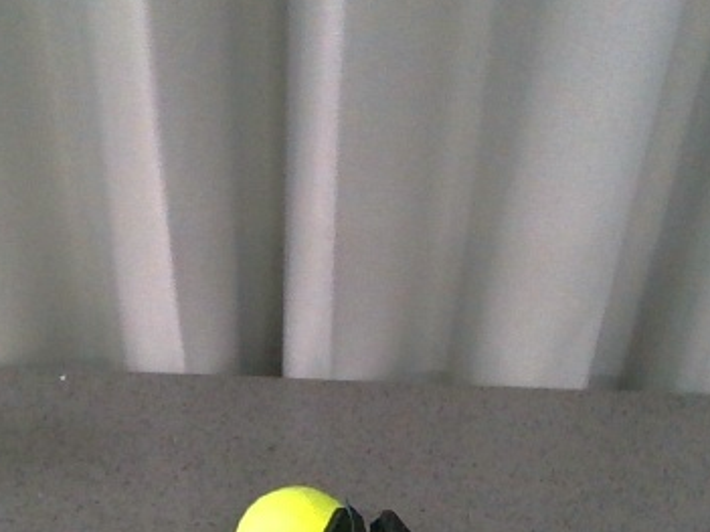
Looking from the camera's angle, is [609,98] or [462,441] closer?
[609,98]

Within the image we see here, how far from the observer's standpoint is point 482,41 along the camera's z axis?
0.539 metres

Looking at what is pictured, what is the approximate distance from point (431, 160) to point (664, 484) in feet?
0.876

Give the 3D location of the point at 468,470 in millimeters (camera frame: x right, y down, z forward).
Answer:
(76, 138, 540)

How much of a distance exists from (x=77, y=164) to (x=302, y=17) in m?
0.187

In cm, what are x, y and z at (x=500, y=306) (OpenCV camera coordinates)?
(10.8, 3.2, 61.9)

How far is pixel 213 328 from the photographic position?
615 millimetres

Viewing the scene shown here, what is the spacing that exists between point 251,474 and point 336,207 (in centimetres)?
18.7

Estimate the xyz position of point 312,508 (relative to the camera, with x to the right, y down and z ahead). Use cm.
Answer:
(-2.2, 12.4, 40.2)

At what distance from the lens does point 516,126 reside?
558 millimetres

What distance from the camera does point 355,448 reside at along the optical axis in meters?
0.553

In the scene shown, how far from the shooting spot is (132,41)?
49.0cm

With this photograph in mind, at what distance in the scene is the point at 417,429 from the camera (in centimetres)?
57.8

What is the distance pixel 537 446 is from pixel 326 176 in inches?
9.38

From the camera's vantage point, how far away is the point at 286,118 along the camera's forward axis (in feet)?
1.833

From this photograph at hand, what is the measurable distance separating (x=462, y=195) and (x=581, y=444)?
196 mm

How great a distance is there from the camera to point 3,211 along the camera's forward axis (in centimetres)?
56.3

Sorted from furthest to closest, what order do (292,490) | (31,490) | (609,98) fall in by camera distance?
1. (609,98)
2. (31,490)
3. (292,490)

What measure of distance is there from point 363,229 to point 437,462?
0.550 feet

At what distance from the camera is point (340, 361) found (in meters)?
0.619

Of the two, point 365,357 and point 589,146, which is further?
point 365,357

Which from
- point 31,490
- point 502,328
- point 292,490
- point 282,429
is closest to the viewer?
point 292,490

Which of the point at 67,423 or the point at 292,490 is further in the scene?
the point at 67,423
